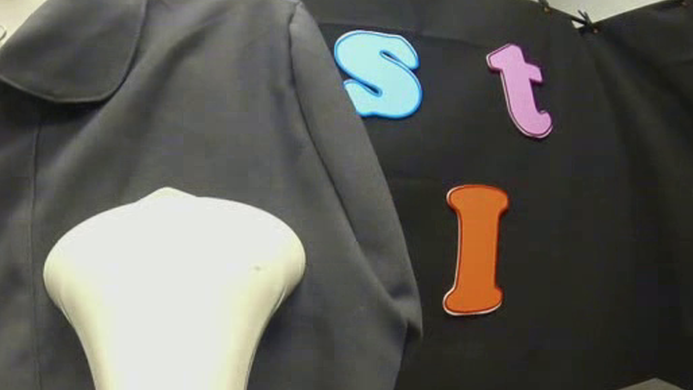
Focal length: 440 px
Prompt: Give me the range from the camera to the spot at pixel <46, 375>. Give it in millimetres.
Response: 145 millimetres.

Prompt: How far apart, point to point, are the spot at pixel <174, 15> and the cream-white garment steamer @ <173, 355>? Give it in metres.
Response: 0.216 metres.

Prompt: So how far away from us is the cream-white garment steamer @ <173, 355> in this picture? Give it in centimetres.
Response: 10.0 centimetres.

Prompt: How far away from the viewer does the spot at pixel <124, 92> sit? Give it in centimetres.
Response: 19.0 centimetres.

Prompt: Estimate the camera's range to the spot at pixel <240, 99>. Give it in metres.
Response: 0.214 metres.

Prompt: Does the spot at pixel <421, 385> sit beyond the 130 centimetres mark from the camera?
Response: Nope.

